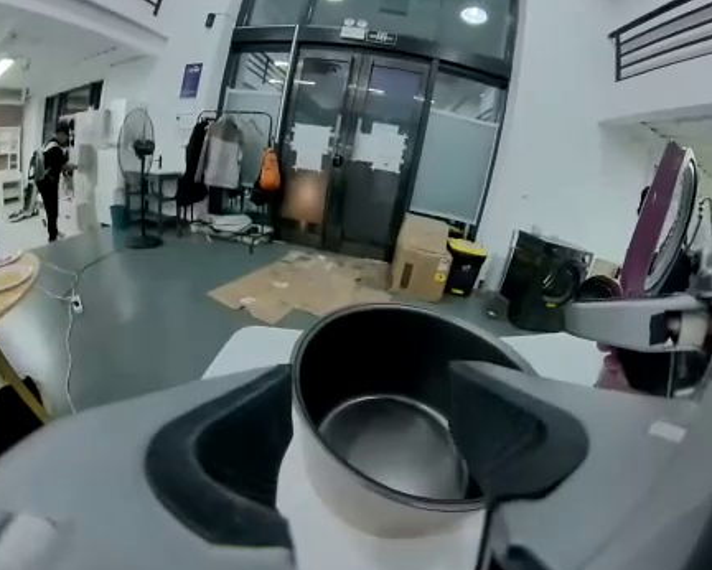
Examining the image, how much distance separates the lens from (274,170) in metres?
2.365

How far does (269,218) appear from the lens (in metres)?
2.987

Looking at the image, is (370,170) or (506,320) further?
(370,170)

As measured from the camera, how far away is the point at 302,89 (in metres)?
2.333

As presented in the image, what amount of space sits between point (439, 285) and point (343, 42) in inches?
112.79

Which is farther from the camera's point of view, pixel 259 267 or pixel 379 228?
pixel 379 228

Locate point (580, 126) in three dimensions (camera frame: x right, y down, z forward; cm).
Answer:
(254.3, -170.3, 180.5)

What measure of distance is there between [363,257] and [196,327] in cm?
205.9

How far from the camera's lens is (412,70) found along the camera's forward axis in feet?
6.901

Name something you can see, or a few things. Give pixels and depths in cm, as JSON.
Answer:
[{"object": "pot", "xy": [383, 429], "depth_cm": 30.3}]

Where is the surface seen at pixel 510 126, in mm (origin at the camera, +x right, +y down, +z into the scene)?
(1651, -1659, 2028)

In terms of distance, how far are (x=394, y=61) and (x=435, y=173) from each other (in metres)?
1.405

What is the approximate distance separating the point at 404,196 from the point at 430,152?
60.6 centimetres

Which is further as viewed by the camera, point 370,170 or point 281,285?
point 370,170

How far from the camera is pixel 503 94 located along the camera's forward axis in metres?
2.077

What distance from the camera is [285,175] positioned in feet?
9.171

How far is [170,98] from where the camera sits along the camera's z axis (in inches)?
86.33

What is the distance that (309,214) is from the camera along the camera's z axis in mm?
2955
